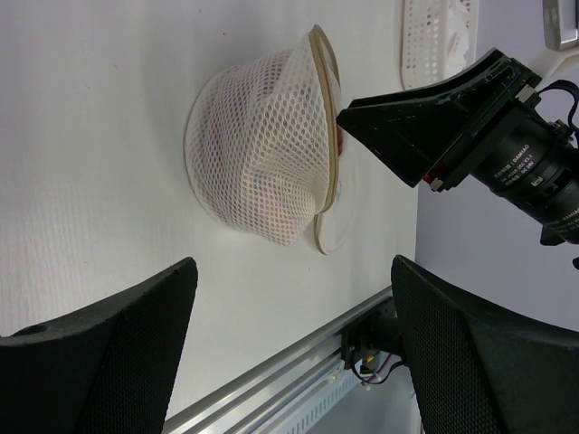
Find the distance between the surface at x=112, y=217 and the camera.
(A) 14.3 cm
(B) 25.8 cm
(B) 25.8 cm
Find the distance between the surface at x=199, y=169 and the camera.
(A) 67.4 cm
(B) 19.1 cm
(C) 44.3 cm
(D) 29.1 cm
(D) 29.1 cm
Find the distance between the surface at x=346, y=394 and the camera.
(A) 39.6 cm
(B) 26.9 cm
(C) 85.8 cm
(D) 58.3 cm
(D) 58.3 cm
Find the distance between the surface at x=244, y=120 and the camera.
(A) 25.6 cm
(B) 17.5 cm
(A) 25.6 cm
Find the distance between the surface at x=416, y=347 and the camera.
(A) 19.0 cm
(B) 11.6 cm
(B) 11.6 cm
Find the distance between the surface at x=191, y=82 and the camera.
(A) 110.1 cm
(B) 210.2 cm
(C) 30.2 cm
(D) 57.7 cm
(C) 30.2 cm
